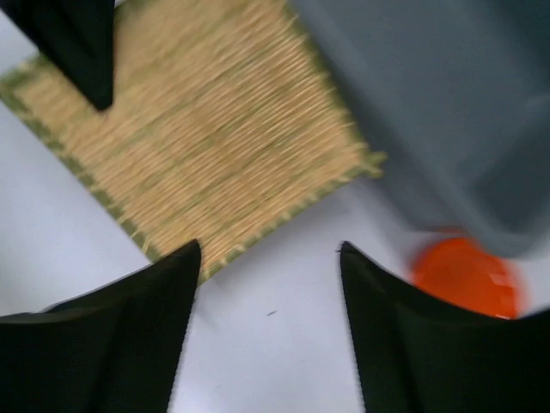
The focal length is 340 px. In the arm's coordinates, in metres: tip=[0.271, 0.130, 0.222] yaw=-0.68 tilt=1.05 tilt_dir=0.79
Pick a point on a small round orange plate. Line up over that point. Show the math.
Small round orange plate: pixel (464, 275)
Where the gripper would land: (243, 256)
Offset right in the image: about 0.259 m
Offset up in the image: about -0.022 m
Image right, in the arm's axes = (cos(yaw), sin(yaw)) = (cos(-0.68), sin(-0.68)) = (0.778, -0.629)
Image up, in the arm's axes = (-sin(yaw), cos(yaw)) = (0.629, 0.778)
Move = offset right * image right + offset up * image up = 0.259 * (0.778, -0.629) + (-0.022) * (0.629, 0.778) = (0.188, -0.180) m
Target = tip + move = (0.271, 0.130) + (0.188, -0.180) = (0.459, -0.050) m
Length of the move = sqrt(0.188^2 + (-0.180)^2) = 0.260 m
Lined up before moving (within 0.02 m)? 0.260 >= 0.02, so no
